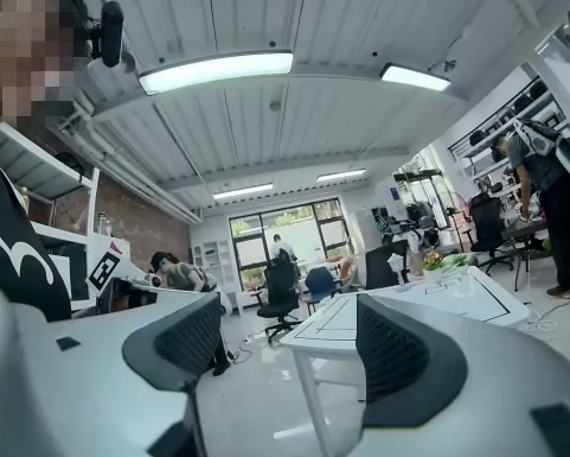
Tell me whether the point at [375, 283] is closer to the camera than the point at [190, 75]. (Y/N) N.
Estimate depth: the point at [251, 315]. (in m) Roughly 3.80 m.
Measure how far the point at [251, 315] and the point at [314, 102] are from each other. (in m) Roughly 4.18 m.
